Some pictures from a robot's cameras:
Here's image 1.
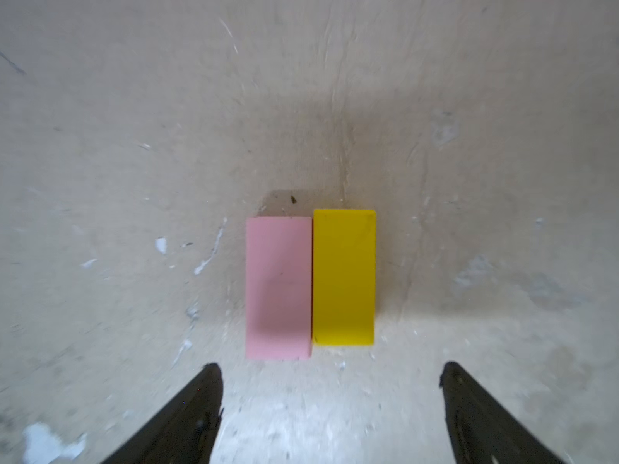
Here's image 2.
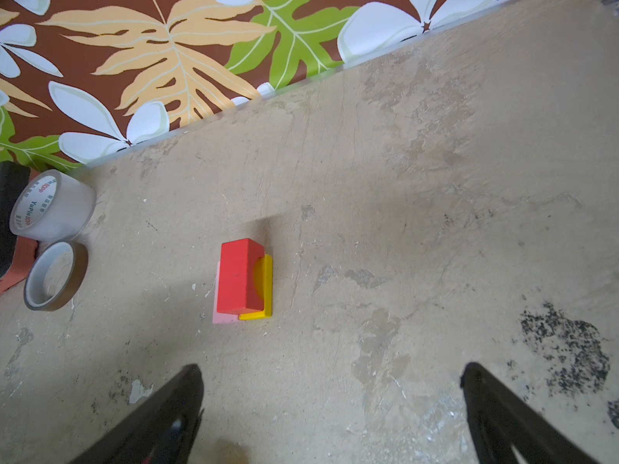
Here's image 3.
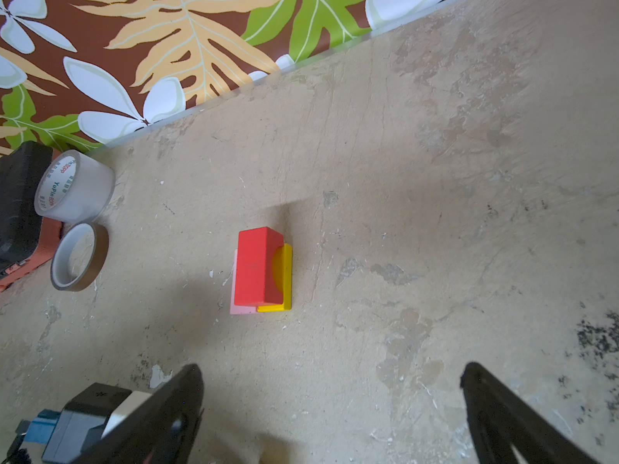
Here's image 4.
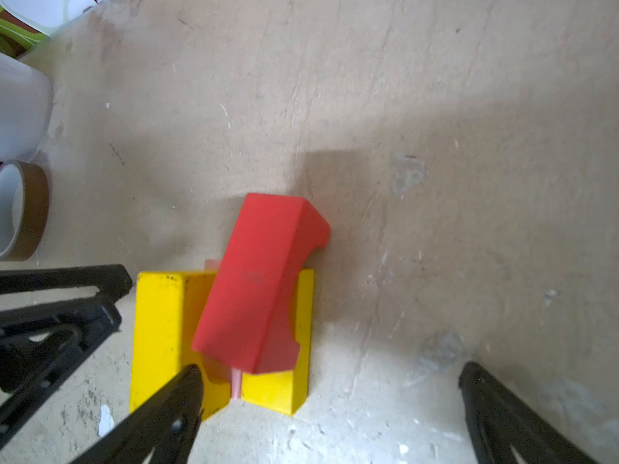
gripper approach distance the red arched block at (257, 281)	0.016 m
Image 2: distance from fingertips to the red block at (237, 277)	0.161 m
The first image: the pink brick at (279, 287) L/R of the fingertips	Left
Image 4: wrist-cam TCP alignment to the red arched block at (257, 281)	0.025 m to the left / 0.029 m up
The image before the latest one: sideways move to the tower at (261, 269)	0.055 m to the left
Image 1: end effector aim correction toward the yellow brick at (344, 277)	0.007 m to the right / 0.017 m up
